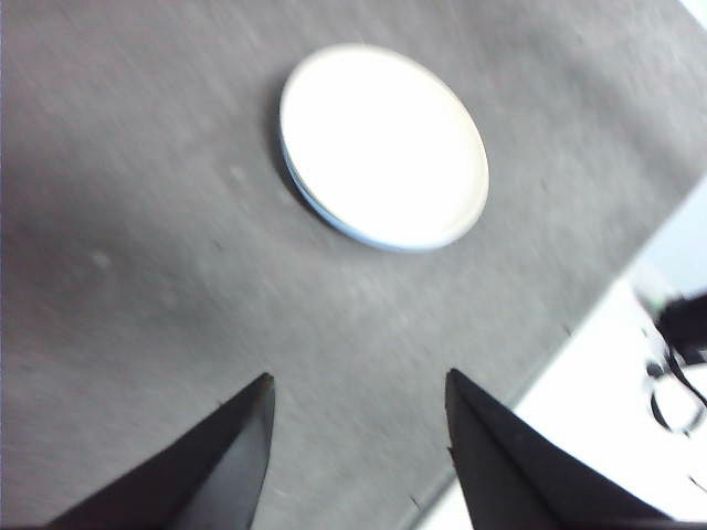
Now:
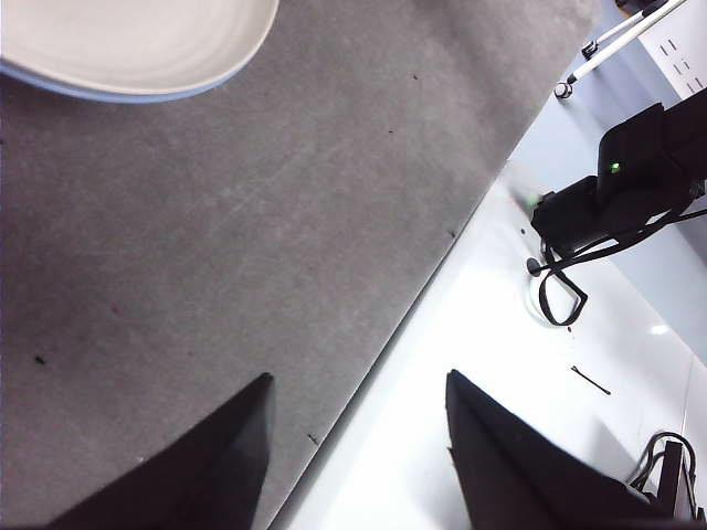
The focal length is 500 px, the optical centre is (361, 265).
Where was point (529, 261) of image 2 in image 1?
[651, 364]
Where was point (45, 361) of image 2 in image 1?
hidden
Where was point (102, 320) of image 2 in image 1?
hidden
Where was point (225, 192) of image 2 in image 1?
[366, 286]
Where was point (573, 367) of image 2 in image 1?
[690, 476]
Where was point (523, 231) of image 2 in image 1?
[645, 332]
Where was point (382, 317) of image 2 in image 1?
hidden
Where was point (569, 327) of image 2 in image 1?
[688, 433]
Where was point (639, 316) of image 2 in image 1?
out of view
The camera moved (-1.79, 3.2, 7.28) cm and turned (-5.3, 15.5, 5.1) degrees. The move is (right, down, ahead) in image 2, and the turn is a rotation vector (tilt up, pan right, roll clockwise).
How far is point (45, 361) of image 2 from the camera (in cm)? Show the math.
Match in image 1: hidden, so can't triangulate
Estimated depth ≈ 25.2 cm
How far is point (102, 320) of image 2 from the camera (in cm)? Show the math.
Match in image 1: hidden, so can't triangulate
Estimated depth ≈ 27.2 cm
